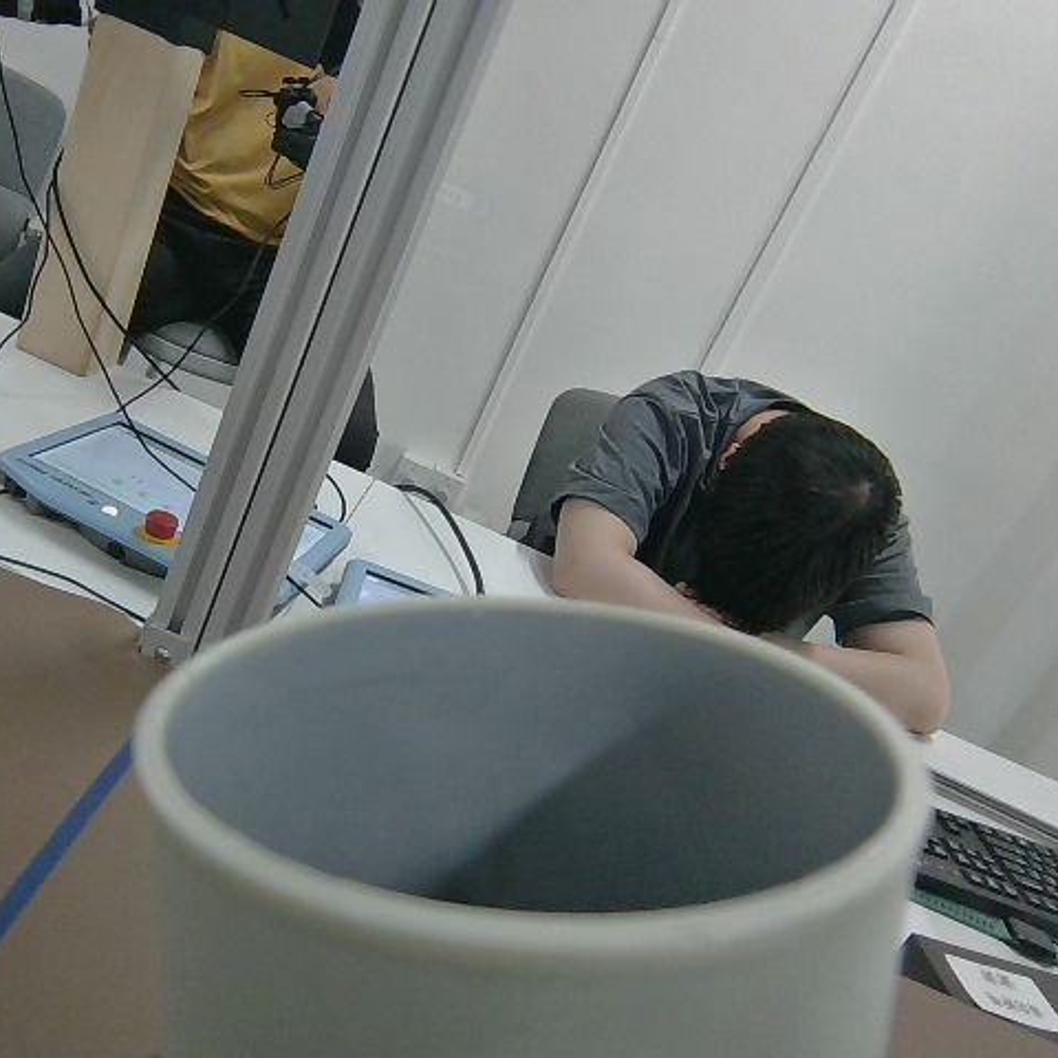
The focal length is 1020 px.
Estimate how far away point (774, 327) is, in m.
2.34
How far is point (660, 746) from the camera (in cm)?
14.5
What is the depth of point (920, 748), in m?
1.20
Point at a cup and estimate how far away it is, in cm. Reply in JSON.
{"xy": [468, 827], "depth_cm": 15.6}
